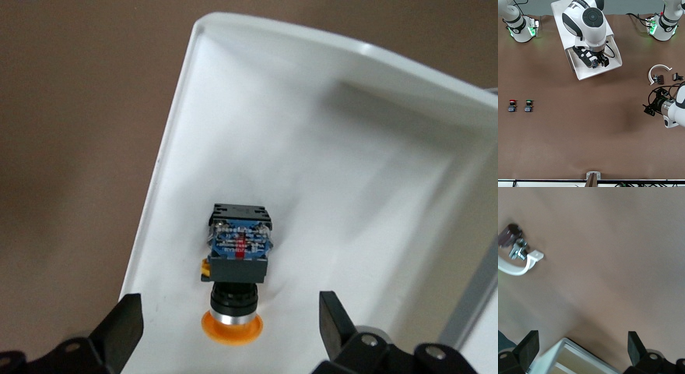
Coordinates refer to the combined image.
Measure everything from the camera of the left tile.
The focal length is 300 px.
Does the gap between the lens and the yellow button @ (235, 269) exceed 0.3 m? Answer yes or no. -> no
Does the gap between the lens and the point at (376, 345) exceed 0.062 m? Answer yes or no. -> yes
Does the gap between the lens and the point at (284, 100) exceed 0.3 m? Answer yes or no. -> no
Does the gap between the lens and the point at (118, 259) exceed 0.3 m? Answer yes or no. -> yes
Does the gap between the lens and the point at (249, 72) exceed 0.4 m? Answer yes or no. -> no
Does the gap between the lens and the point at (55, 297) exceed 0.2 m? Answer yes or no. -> yes
